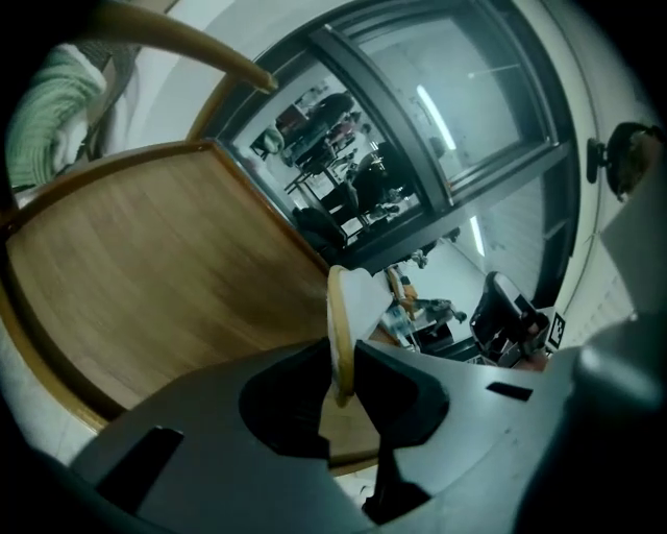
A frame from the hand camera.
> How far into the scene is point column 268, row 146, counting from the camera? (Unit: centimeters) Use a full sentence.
Point column 268, row 146 lies at roughly 99.1cm from the camera.
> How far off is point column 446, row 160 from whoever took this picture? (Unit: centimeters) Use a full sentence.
Point column 446, row 160 appears at a camera distance of 54.3cm.
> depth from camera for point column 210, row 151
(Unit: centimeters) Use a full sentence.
From the lens, point column 210, row 151 is about 16.7cm away.
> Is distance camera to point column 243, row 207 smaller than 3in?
no
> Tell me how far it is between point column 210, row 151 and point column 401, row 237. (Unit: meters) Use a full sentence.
As the crow flies, point column 210, row 151 to point column 401, row 237 is 0.650m.
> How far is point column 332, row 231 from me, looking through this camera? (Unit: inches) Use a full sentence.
In this image, the depth of point column 332, row 231 is roughly 34.4in.
